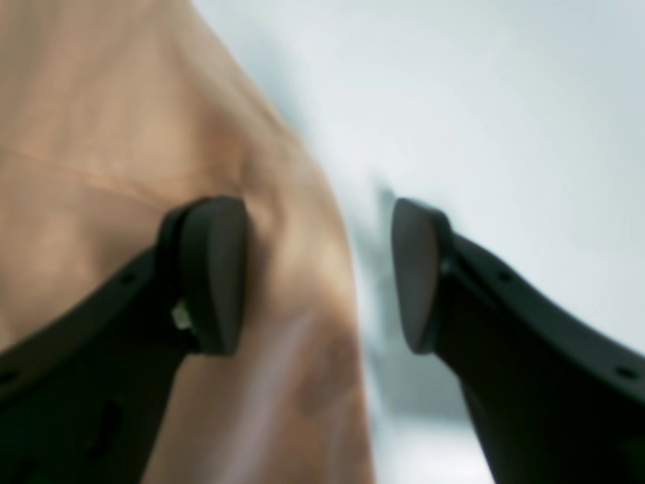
Is the surface at x=201, y=284 or is the surface at x=51, y=44 the farther one from the camera?
a) the surface at x=51, y=44
b) the surface at x=201, y=284
a

Say the depth of the surface at x=505, y=308.
a) 6.7 centimeters
b) 13.5 centimeters
a

what depth is the surface at x=381, y=103 at
a) 53.6 centimeters
b) 13.5 centimeters
c) 26.9 centimeters
d) 107.0 centimeters
b

I want to know how far the surface at x=402, y=77 is from the camera.
a) 1.3 centimeters
b) 2.8 centimeters
c) 13.5 centimeters
d) 6.2 centimeters
c

Give an estimate of the distance between the surface at x=402, y=77 and the surface at x=177, y=161.
a) 4.3 centimeters
b) 8.5 centimeters
c) 6.0 centimeters
b

does the surface at x=177, y=161 sit further than 17 centimeters away from the lens
a) No
b) Yes
a

